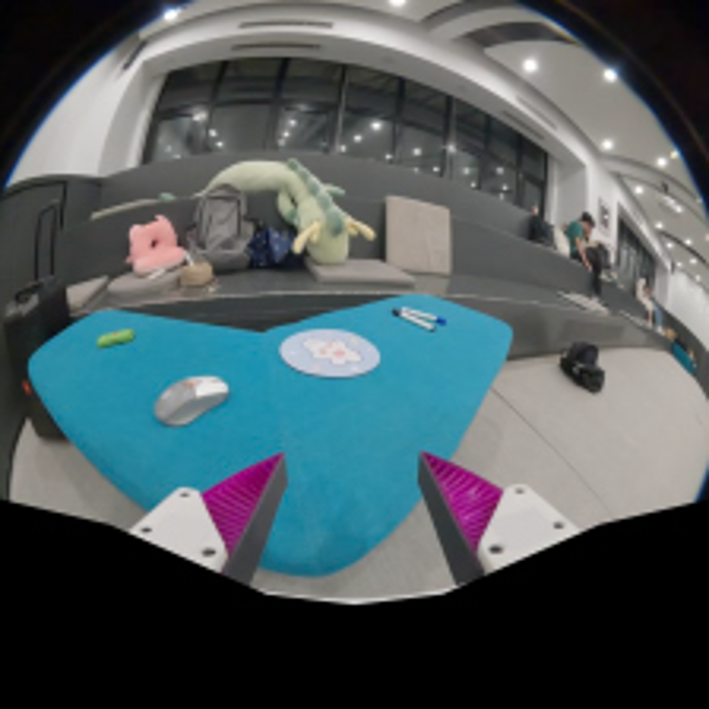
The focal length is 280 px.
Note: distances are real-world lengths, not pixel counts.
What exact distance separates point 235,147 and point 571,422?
353.7cm

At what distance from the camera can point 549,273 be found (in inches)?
88.41

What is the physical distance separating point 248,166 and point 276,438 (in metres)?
1.520

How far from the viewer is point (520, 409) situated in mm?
1174

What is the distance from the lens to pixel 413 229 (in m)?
1.528

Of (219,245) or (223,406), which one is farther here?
(219,245)

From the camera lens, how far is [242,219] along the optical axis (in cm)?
113.3

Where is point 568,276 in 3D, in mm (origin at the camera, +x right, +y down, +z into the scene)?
(2484, -891, 2405)

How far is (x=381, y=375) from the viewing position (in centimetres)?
49.8

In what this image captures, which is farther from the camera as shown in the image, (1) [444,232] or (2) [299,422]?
(1) [444,232]

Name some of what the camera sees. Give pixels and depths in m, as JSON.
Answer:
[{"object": "mouse", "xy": [191, 400], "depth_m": 0.335}, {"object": "blue table", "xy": [381, 428], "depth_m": 0.371}, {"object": "white disc", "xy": [321, 352], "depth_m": 0.543}]

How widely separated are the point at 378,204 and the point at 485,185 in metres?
2.817

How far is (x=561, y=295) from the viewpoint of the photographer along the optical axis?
6.722ft

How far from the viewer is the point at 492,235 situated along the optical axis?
1806 mm

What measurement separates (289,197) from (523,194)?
4168mm

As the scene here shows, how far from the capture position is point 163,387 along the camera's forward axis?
0.383 meters

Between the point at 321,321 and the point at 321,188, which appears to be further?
the point at 321,188

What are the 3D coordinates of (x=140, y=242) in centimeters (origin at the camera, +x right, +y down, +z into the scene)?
(-103.5, -53.8, 94.4)
